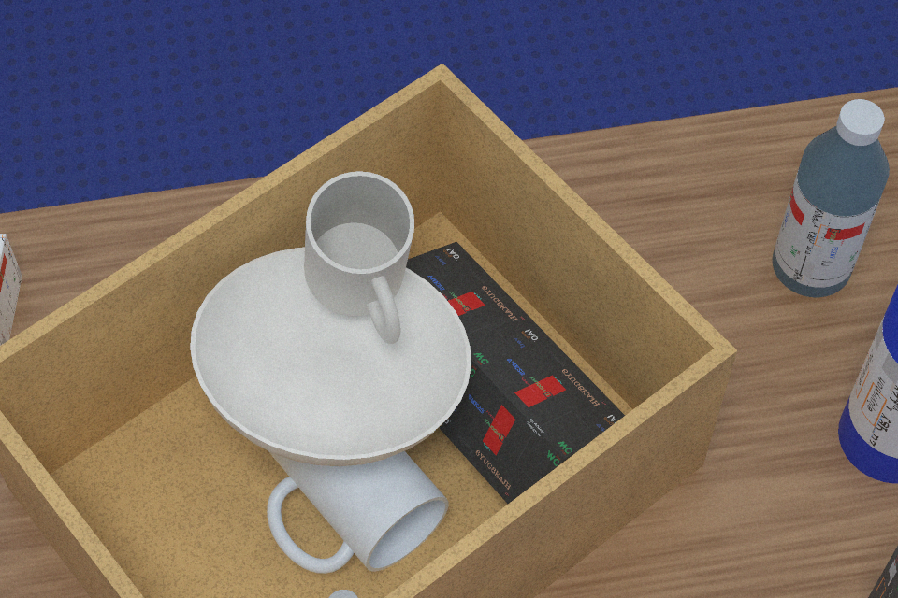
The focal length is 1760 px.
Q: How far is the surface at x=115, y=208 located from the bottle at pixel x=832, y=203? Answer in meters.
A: 0.55 m
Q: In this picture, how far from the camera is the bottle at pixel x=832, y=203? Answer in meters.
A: 1.24 m
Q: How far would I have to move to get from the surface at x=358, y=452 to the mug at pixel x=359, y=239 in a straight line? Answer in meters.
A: 0.16 m
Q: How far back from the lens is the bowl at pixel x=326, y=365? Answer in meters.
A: 1.22 m
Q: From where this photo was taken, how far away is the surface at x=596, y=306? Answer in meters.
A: 1.24 m
